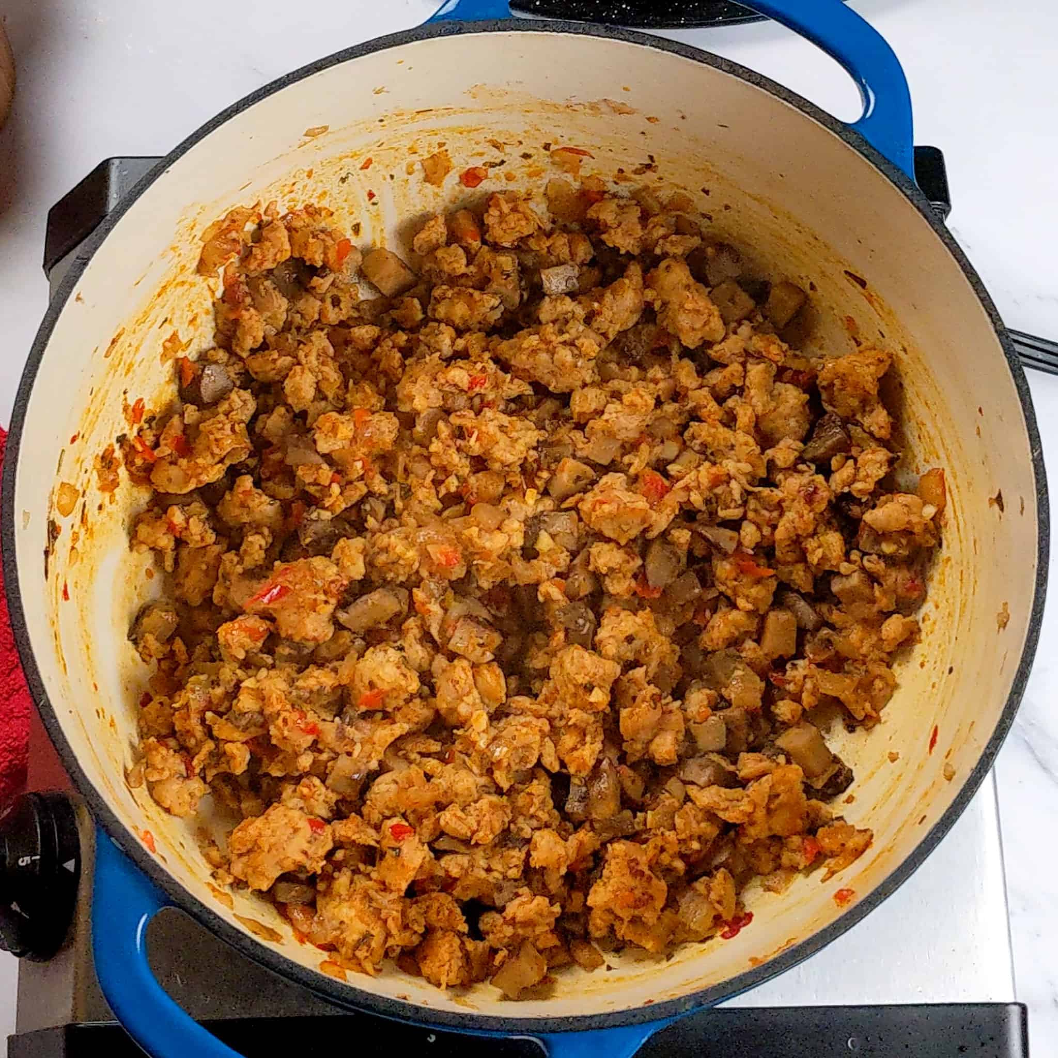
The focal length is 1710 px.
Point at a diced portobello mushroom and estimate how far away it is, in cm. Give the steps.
Position in the image: (373, 608)
Edge pixels: (340, 622), (407, 595)
Size in pixels = √((407 − 340)² + (622 − 595)²) = 72 px
Physical size ≈ 2.0 cm
Distance from the camera = focal length × physical size / size in pixels = 1710 × 2.0 / 72 = 47.5 cm
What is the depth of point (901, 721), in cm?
44.1
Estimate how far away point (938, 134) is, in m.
0.55
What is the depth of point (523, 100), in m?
0.46
